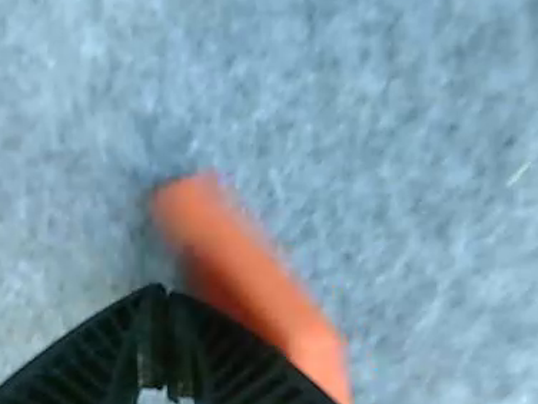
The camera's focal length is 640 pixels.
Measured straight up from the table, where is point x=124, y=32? 0 millimeters
